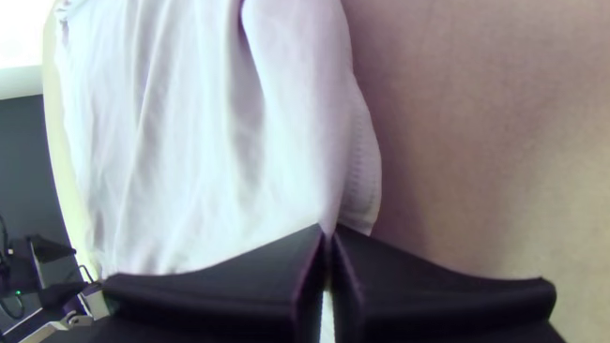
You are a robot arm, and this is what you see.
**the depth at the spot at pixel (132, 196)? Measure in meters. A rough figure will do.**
It's roughly 0.28 meters from the lens.

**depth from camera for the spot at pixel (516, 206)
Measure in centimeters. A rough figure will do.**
Its depth is about 12 centimeters.

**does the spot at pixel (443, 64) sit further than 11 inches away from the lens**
no

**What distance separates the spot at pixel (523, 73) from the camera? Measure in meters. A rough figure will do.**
Close to 0.10 meters.

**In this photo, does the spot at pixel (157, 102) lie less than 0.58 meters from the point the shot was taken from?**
yes

